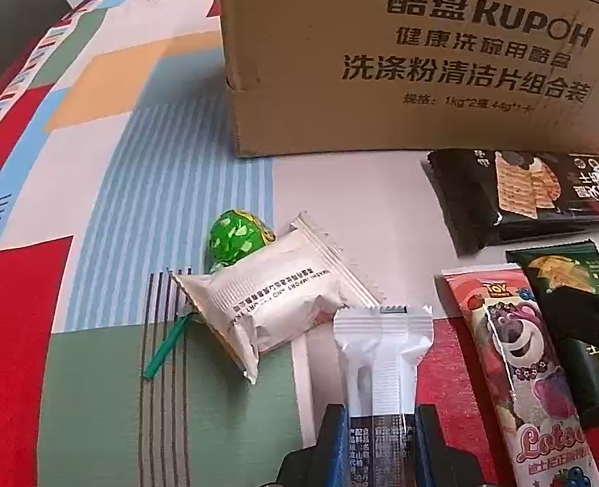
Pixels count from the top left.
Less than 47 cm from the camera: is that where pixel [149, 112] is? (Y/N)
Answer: Y.
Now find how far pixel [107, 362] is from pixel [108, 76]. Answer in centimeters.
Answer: 26.1 cm.
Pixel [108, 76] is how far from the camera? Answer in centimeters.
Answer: 31.0 cm.
